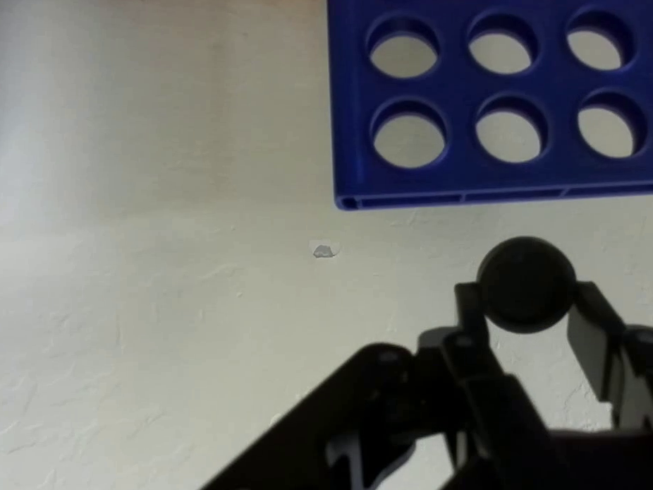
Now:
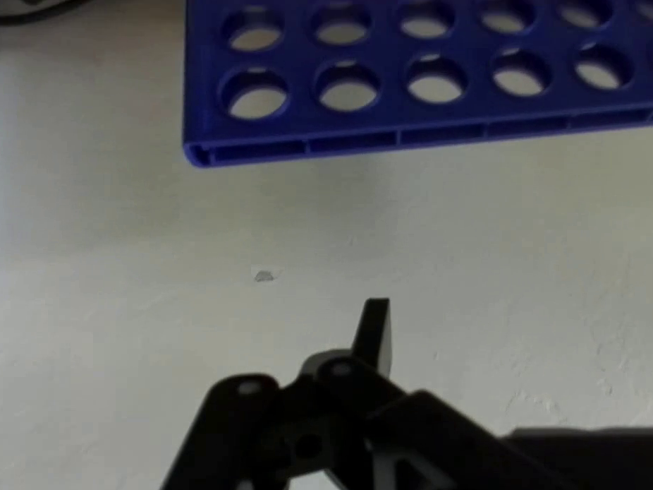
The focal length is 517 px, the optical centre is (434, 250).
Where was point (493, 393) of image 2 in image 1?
[552, 386]
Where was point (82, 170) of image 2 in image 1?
[134, 124]
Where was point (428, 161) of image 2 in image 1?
[501, 127]
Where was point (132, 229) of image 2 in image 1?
[190, 193]
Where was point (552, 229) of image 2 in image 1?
[630, 212]
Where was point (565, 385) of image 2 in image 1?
hidden
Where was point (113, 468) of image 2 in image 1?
[182, 437]
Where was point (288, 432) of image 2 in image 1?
on the gripper
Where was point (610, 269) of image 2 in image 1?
out of view
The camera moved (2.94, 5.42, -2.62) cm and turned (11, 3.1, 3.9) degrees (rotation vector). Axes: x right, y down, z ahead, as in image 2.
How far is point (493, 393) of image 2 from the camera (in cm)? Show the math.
In image 1: (552, 386)
Lens distortion: small
Corrected for the turn = (552, 386) rotated by (-11, -3.1, -3.9) degrees = (543, 489)
Parallax in y = 489 − 393 = 96 px
Pixels from centre = 489 − 250 = 239 px
Depth = (focal length × move down − pixels from centre × move ahead) ÷ parallax = (517 × 5.42 − 239 × (-2.62)) ÷ 96 = (2802.14 − (-626.18)) ÷ 96 = 3428.32 ÷ 96 = 35.7 cm
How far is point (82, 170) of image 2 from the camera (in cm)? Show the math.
In image 1: (134, 124)
Lens distortion: small
Corrected for the turn = (134, 124) rotated by (-11, -3.1, -3.9) degrees = (99, 245)
Parallax in y = 245 − 170 = 75 px
Pixels from centre = 245 − 250 = -5 px
Depth = (focal length × move down − pixels from centre × move ahead) ÷ parallax = (517 × 5.42 − (-5) × (-2.62)) ÷ 75 = (2802.14 − 13.1) ÷ 75 = 2789.04 ÷ 75 = 37.2 cm
